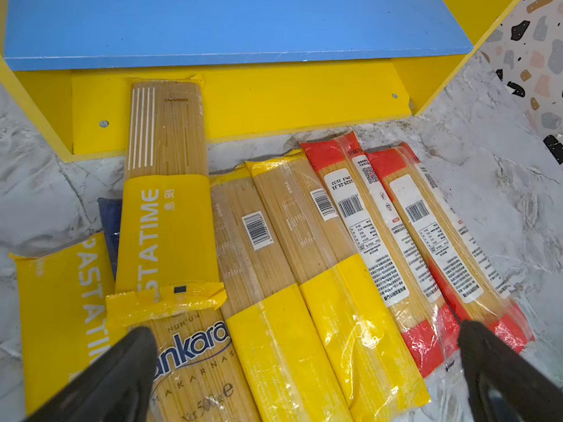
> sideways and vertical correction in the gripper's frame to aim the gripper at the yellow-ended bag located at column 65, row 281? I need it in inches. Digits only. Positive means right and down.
-8.4, 4.5
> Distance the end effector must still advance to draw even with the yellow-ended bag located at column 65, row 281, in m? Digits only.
0.143
